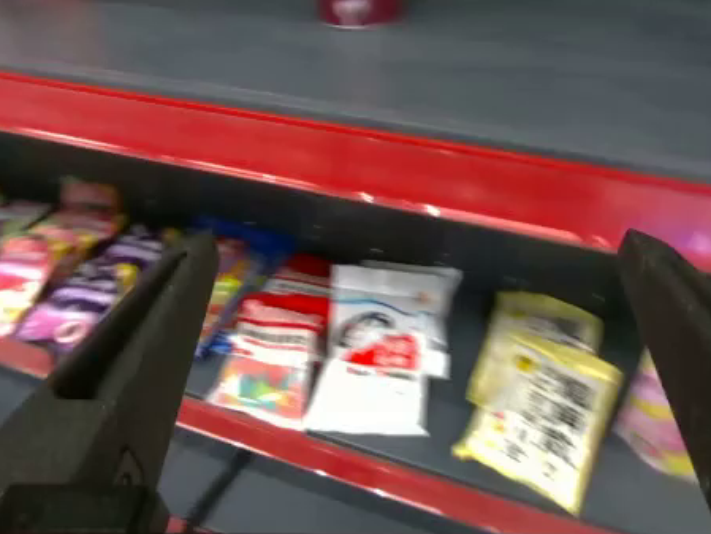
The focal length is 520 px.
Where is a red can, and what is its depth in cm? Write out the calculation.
Pixel: (357, 3)
Edges: (319, 4), (399, 4)
Span in pixels = 399 − 319 = 80 px
Actual span ≈ 6.2 cm
Distance = focal length × actual span ÷ span in pixels = 520 × 6.2 ÷ 80 = 40.3 cm
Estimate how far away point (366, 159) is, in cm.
29.0
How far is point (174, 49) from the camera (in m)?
0.385
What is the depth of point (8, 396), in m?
1.104
